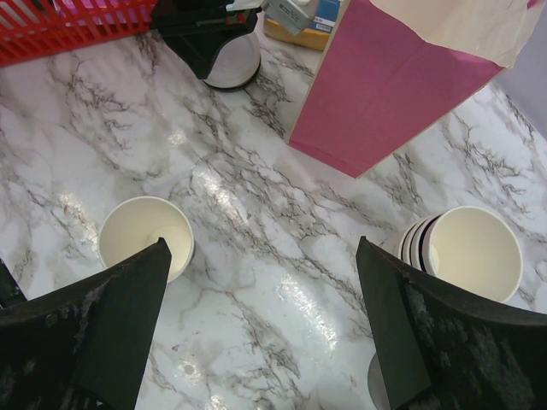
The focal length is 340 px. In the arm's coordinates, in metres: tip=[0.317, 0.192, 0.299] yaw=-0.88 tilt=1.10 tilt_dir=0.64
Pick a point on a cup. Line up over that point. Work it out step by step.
Cup: at (143, 219)
Going straight down, the gripper lands at: (248, 272)
Offset right in the image ≈ -0.118 m
Offset up in the image ≈ 0.056 m
Image right, in the arm's axes = (cos(yaw), sin(yaw)) = (cos(-0.88), sin(-0.88)) = (0.637, -0.771)
Image up, in the arm's axes = (-sin(yaw), cos(yaw)) = (0.771, 0.637)
Move = offset right × image right + offset up × image up = -0.118 × (0.637, -0.771) + 0.056 × (0.771, 0.637) = (-0.032, 0.127) m
Goal = tip + move = (0.317, 0.192) + (-0.032, 0.127) = (0.285, 0.319) m
Distance to move = √((-0.032)² + 0.127²) = 0.131 m
Lined up before moving (within 0.02 m)? 0.131 ≥ 0.02, so no
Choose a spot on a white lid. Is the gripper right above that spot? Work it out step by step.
White lid: at (238, 60)
Going straight down, the gripper lands at: (248, 272)
Offset right in the image ≈ -0.017 m
Offset up in the image ≈ 0.281 m
Image right, in the arm's axes = (cos(yaw), sin(yaw)) = (cos(-0.88), sin(-0.88)) = (0.637, -0.771)
Image up, in the arm's axes = (-sin(yaw), cos(yaw)) = (0.771, 0.637)
Move = offset right × image right + offset up × image up = -0.017 × (0.637, -0.771) + 0.281 × (0.771, 0.637) = (0.206, 0.192) m
Goal = tip + move = (0.317, 0.192) + (0.206, 0.192) = (0.523, 0.384) m
Distance to move = √(0.206² + 0.192²) = 0.282 m
Lined up (within 0.02 m)? 0.282 ≥ 0.02, so no
